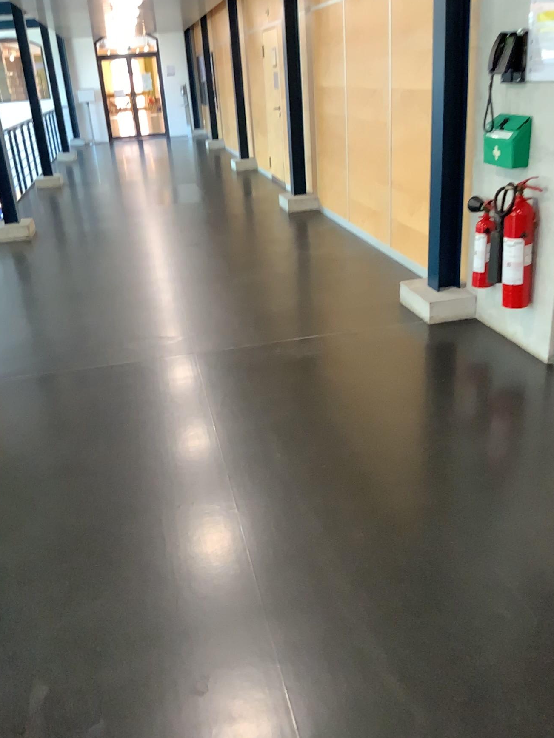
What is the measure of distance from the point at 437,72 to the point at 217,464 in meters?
2.75

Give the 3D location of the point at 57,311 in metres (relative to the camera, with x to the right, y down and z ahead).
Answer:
(-1.57, -0.41, 4.87)

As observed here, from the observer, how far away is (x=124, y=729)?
68.1 inches

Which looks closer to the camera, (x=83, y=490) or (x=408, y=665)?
(x=408, y=665)

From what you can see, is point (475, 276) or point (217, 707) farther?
point (475, 276)

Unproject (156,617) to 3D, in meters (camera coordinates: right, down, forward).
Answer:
(-0.37, 0.76, 2.08)

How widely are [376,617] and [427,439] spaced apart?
1.09 meters

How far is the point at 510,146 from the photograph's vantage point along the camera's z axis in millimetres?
3409

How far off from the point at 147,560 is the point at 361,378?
1.64 metres

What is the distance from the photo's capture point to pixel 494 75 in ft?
11.8

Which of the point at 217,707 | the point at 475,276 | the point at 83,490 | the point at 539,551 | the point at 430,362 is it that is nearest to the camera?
the point at 217,707

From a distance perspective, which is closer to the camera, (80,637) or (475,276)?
(80,637)

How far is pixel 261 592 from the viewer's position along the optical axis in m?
2.15

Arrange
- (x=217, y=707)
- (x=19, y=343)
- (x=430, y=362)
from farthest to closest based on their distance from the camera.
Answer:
(x=19, y=343)
(x=430, y=362)
(x=217, y=707)

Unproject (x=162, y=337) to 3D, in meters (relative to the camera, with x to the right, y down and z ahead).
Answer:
(-0.72, -0.20, 4.30)

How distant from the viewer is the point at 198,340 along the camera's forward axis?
13.8 ft

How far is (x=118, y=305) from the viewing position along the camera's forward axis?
16.1 ft

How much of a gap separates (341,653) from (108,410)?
74.9 inches

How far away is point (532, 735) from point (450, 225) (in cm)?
315

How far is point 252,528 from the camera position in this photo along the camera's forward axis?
8.03 ft

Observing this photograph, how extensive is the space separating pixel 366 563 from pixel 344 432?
2.88ft

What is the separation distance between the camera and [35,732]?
1742 millimetres

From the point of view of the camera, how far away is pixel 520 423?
302 cm
